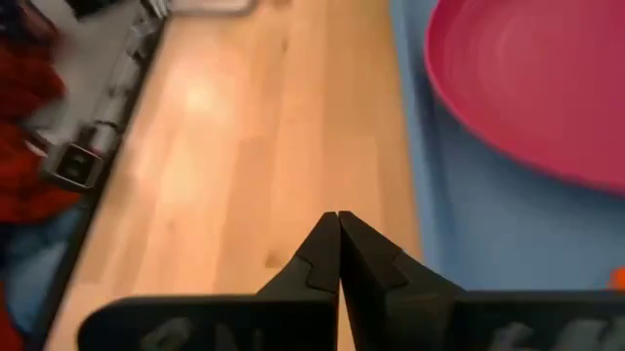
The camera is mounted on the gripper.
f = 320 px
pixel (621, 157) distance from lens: 184 millimetres.
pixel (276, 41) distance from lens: 387 millimetres.
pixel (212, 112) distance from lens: 365 millimetres.
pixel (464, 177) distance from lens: 221 millimetres.
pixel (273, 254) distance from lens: 246 millimetres.
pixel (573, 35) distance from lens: 239 millimetres.
